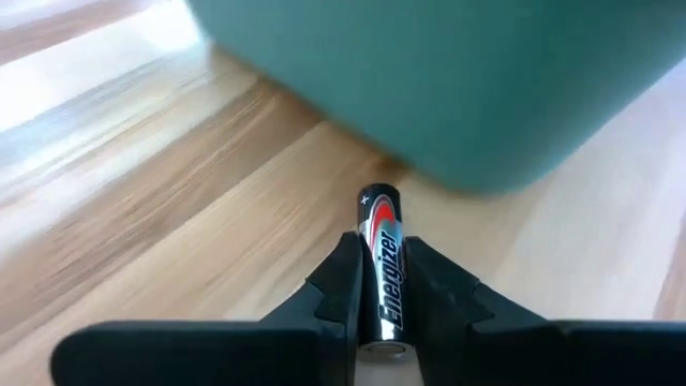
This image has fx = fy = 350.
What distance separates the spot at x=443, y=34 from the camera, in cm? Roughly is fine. 8 cm
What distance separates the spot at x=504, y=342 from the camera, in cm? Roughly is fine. 4 cm
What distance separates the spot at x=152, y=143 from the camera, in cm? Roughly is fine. 13 cm
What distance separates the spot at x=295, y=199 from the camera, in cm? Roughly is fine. 11 cm
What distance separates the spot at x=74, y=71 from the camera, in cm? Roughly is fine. 14 cm
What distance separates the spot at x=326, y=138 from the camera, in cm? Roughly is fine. 13 cm
